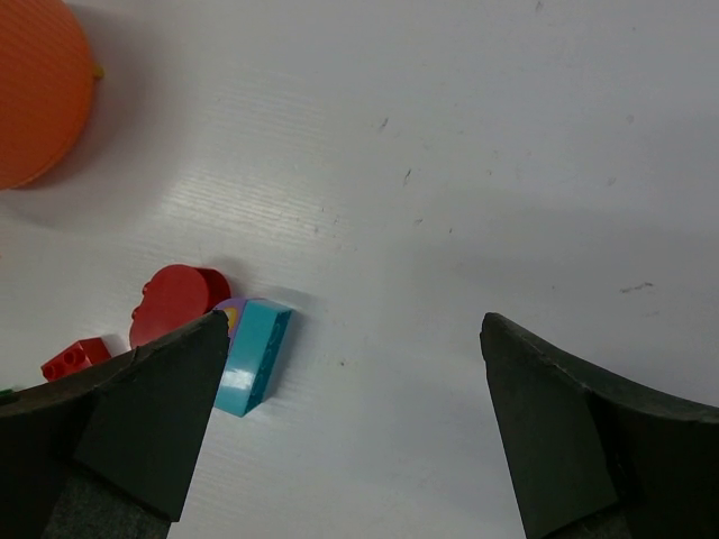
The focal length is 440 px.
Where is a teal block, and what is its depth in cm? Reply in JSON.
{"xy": [263, 322], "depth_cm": 24.8}
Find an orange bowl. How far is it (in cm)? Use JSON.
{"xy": [46, 56], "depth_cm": 24.3}
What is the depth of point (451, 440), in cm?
26.4
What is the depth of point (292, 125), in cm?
28.4
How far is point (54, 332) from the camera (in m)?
0.295
